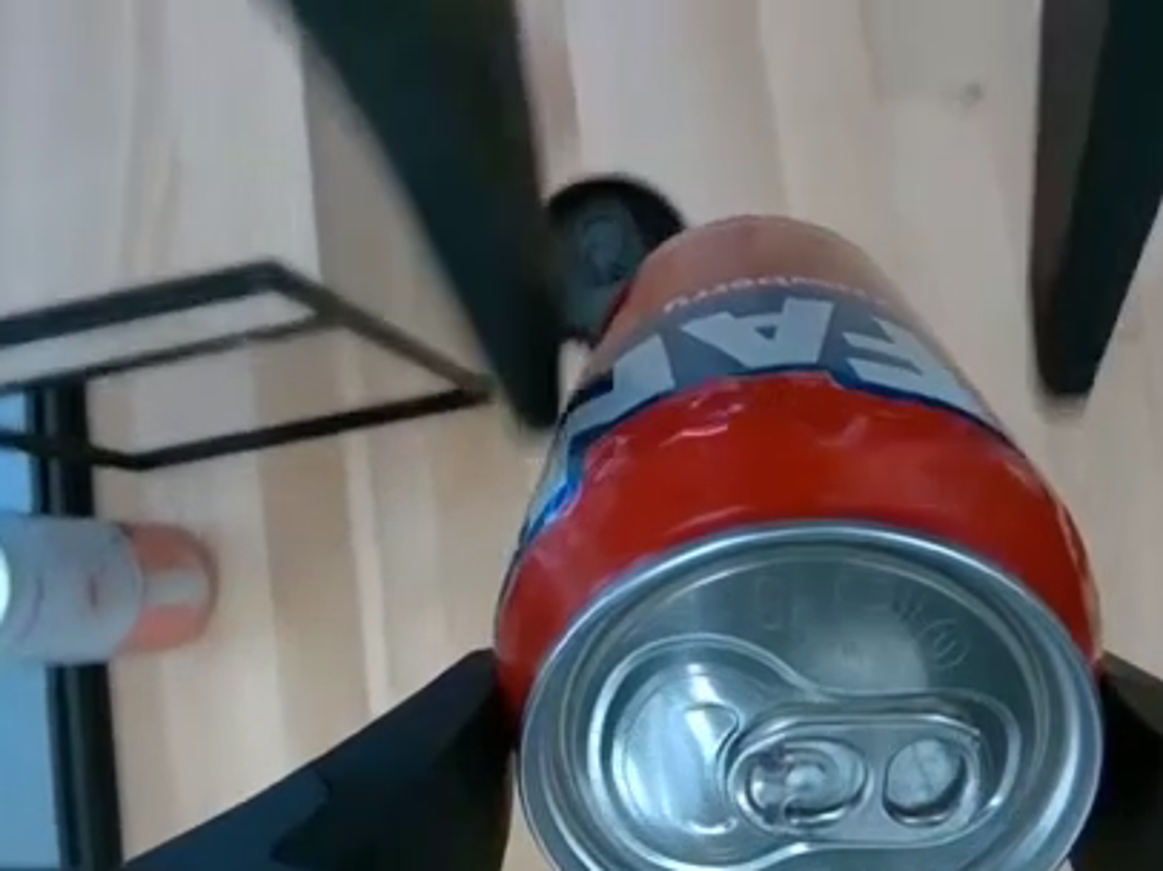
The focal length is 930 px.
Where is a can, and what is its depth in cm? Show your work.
Location: (794, 631)
Endpoints: (501, 600), (1091, 586)
Span in pixels = √((1091 − 501)² + (600 − 586)²) = 590 px
Actual span ≈ 5.6 cm
Depth = focal length × actual span / span in pixels = 930 × 5.6 / 590 = 8.8 cm
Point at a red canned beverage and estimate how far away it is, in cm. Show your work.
Location: (38, 588)
Endpoints: (47, 659), (57, 519)
Span in pixels = √((57 − 47)² + (659 − 519)²) = 140 px
Actual span ≈ 5.8 cm
Depth = focal length × actual span / span in pixels = 930 × 5.8 / 140 = 38.5 cm
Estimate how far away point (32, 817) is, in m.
0.474
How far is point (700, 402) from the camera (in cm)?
9.0
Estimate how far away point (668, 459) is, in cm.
8.6
